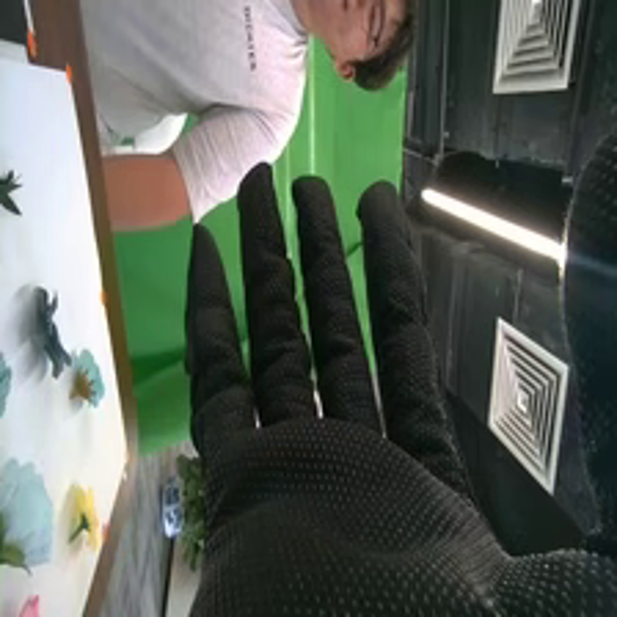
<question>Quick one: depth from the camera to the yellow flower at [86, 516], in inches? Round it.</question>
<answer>13 inches</answer>
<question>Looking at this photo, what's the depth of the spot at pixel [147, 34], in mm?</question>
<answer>500 millimeters</answer>
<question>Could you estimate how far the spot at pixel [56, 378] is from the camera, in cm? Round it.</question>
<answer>28 centimeters</answer>
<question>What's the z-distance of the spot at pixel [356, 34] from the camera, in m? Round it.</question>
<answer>0.53 meters</answer>
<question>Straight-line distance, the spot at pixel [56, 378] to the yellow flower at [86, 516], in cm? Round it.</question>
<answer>10 centimeters</answer>
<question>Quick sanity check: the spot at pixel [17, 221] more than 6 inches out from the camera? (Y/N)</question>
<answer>Y</answer>
